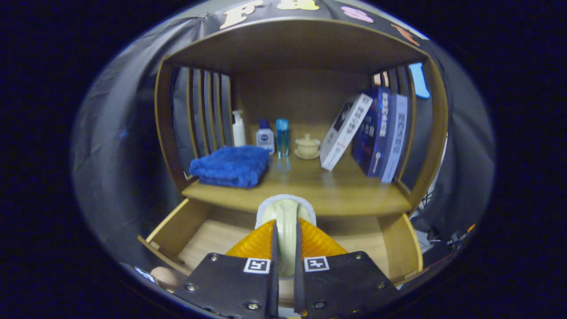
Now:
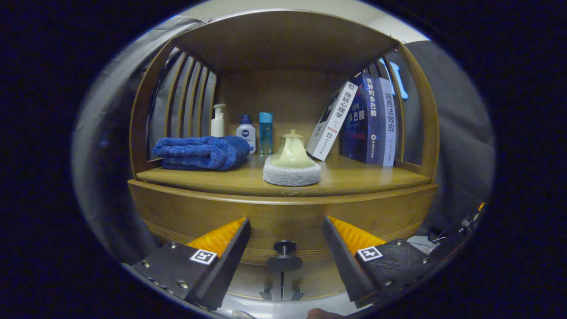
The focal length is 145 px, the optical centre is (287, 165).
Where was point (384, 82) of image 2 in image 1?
[400, 100]
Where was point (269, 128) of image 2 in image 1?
[286, 134]
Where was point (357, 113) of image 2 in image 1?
[368, 126]
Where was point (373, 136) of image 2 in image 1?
[377, 155]
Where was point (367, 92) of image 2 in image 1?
[381, 110]
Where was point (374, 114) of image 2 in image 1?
[382, 134]
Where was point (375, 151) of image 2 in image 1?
[377, 167]
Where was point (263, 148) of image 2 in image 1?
[281, 150]
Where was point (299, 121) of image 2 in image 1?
[315, 121]
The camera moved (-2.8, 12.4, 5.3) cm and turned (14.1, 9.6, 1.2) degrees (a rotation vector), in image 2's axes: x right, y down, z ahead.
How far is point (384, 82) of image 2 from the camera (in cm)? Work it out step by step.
Same point in image 1: (400, 100)
Lens distortion: too large to triangulate
Estimated depth ~ 23.4 cm
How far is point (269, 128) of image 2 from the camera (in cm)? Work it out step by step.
Same point in image 1: (286, 134)
Lens distortion: too large to triangulate
Estimated depth ~ 40.6 cm
